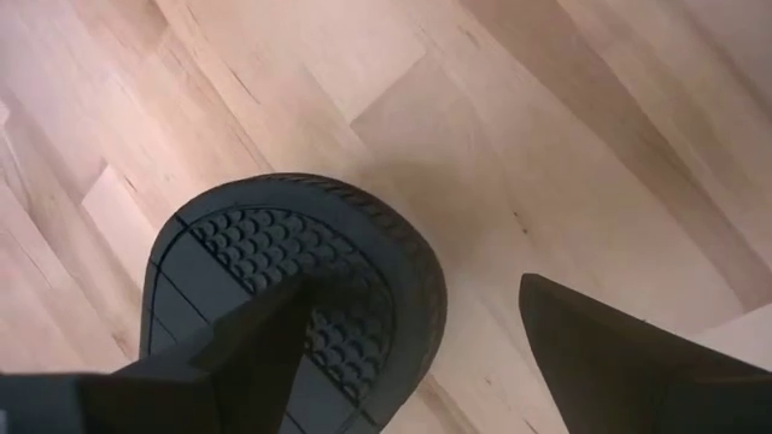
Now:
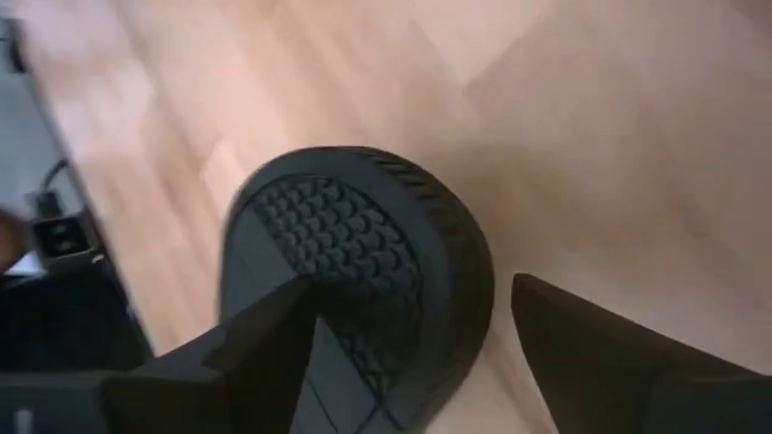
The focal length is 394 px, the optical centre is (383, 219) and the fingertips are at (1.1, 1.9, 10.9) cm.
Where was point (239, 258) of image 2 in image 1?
[173, 285]
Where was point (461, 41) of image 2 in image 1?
[346, 82]
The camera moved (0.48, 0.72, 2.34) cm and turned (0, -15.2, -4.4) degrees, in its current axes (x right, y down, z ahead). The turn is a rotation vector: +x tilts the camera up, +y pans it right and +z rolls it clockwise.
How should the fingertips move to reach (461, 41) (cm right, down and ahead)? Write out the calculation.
Match in image 1: (346, 82)
Lens distortion: small
With the camera's turn undone = (346, 82) rotated by (0, 15.2, 4.4) degrees = (462, 82)
Parallax in y = 82 - 41 = 41 px
Pixels from centre = 82 - 219 = -137 px
Depth = (focal length * move down - pixels from centre * move ahead) / parallax = (394 * 0.72 - (-137) * 2.34) / 41 = (283.68 - (-320.58)) / 41 = 604.26 / 41 = 14.7 cm
Right of the camera = (x - centre x) * depth / focal length = (461 - 383) * 14.7 / 394 = 2.9 cm
Down from the camera = (y - centre y) * depth / focal length = (41 - 219) * 14.7 / 394 = -6.6 cm
From the fingertips = (right, down, depth) - fingertips = (2.9, -6.6, 14.7) - (1.1, 1.9, 10.9) = (1.8, -8.5, 3.8) cm
Between the fingers? no
